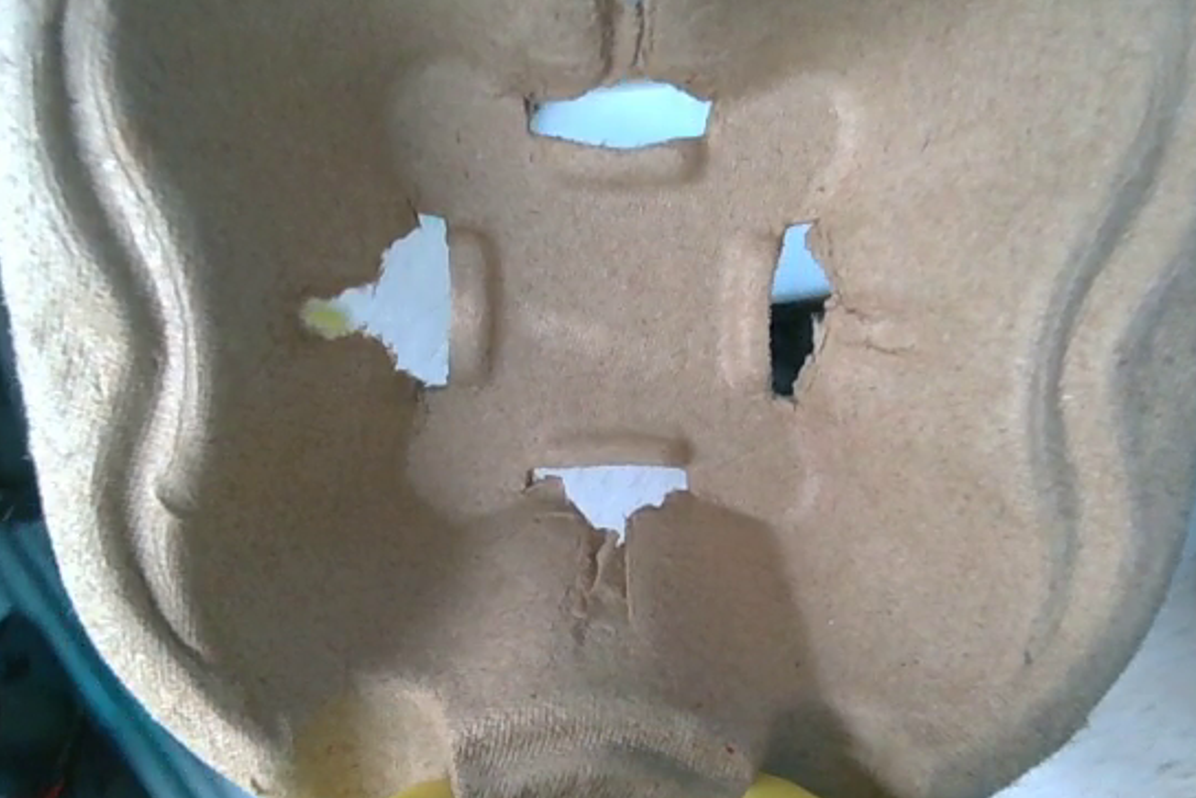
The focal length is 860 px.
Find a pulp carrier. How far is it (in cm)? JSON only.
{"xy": [592, 418], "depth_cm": 10.7}
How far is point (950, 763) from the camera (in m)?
0.086
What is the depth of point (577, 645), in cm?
9.2
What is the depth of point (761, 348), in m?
0.105
